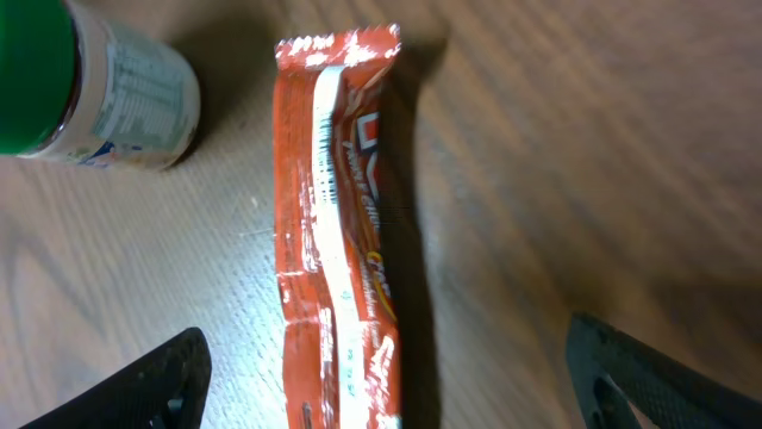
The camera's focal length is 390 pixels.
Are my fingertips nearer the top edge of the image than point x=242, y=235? no
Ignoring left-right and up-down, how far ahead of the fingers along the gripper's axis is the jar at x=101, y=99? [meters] 0.08
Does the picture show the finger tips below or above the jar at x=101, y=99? below
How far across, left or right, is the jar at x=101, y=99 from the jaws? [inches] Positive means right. -4
